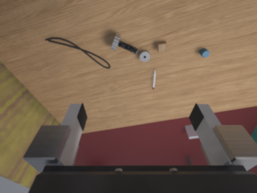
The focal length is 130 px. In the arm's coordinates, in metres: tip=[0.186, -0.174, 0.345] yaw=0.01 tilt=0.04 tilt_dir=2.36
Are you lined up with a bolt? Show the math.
Bolt: at (122, 44)
Spot straight below the gripper: (135, 29)
Gap right in the picture ~ -0.035 m
Gap up in the picture ~ -0.034 m
Picture right, in the arm's axes = (cos(yaw), sin(yaw)) = (cos(0.01), sin(0.01)) = (1.000, 0.010)
Picture up, in the arm's axes = (-sin(yaw), cos(yaw)) = (-0.010, 1.000)
Move = gap right * picture right + gap up * picture up = -0.035 * (1.000, 0.010) + (-0.034) * (-0.010, 1.000) = (-0.035, -0.034) m
New position = tip + move = (0.186, -0.174) + (-0.035, -0.034) = (0.151, -0.208) m
Distance to move = sqrt((-0.035)**2 + (-0.034)**2) = 0.049 m
Lined up (within 0.02 m)? 0.049 >= 0.02, so no
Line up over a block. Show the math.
Block: at (161, 46)
Spot straight below the gripper: (135, 29)
Gap right in the picture ~ 0.080 m
Gap up in the picture ~ -0.039 m
Picture right, in the arm's axes = (cos(yaw), sin(yaw)) = (cos(0.01), sin(0.01)) = (1.000, 0.010)
Picture up, in the arm's axes = (-sin(yaw), cos(yaw)) = (-0.010, 1.000)
Move = gap right * picture right + gap up * picture up = 0.080 * (1.000, 0.010) + (-0.039) * (-0.010, 1.000) = (0.080, -0.038) m
New position = tip + move = (0.186, -0.174) + (0.080, -0.038) = (0.266, -0.212) m
Distance to move = sqrt(0.080**2 + (-0.038)**2) = 0.089 m
Lined up to begin with (within 0.02 m)? 0.089 >= 0.02, so no
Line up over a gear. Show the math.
Gear: at (144, 56)
Spot straight below the gripper: (135, 29)
Gap right in the picture ~ 0.034 m
Gap up in the picture ~ -0.078 m
Picture right, in the arm's axes = (cos(yaw), sin(yaw)) = (cos(0.01), sin(0.01)) = (1.000, 0.010)
Picture up, in the arm's axes = (-sin(yaw), cos(yaw)) = (-0.010, 1.000)
Move = gap right * picture right + gap up * picture up = 0.034 * (1.000, 0.010) + (-0.078) * (-0.010, 1.000) = (0.035, -0.078) m
New position = tip + move = (0.186, -0.174) + (0.035, -0.078) = (0.221, -0.252) m
Distance to move = sqrt(0.035**2 + (-0.078)**2) = 0.085 m
Lined up to begin with (within 0.02 m)? 0.085 >= 0.02, so no
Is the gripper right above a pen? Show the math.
Pen: at (153, 80)
Spot straight below the gripper: (135, 29)
Gap right in the picture ~ 0.074 m
Gap up in the picture ~ -0.167 m
Picture right, in the arm's axes = (cos(yaw), sin(yaw)) = (cos(0.01), sin(0.01)) = (1.000, 0.010)
Picture up, in the arm's axes = (-sin(yaw), cos(yaw)) = (-0.010, 1.000)
Move = gap right * picture right + gap up * picture up = 0.074 * (1.000, 0.010) + (-0.167) * (-0.010, 1.000) = (0.076, -0.166) m
New position = tip + move = (0.186, -0.174) + (0.076, -0.166) = (0.262, -0.340) m
Distance to move = sqrt(0.076**2 + (-0.166)**2) = 0.183 m
Lined up (within 0.02 m)? 0.183 >= 0.02, so no
